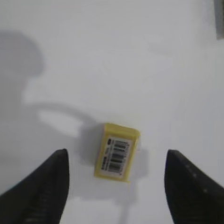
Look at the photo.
camera to the yellow eraser at column 116, row 152 distance pls
A) 140 millimetres
B) 573 millimetres
C) 224 millimetres
D) 359 millimetres
A)
Is the yellow eraser at column 116, row 152 small enough across to fit a 9.1 millimetres opening?
A) No
B) Yes
A)
From where this photo was taken, how far away is the desk at column 149, row 70?
A) 44 millimetres
B) 79 millimetres
C) 140 millimetres
D) 248 millimetres
C)
Before I go further, how long is the yellow eraser at column 116, row 152?
A) 9 millimetres
B) 17 millimetres
C) 66 millimetres
D) 34 millimetres
D)
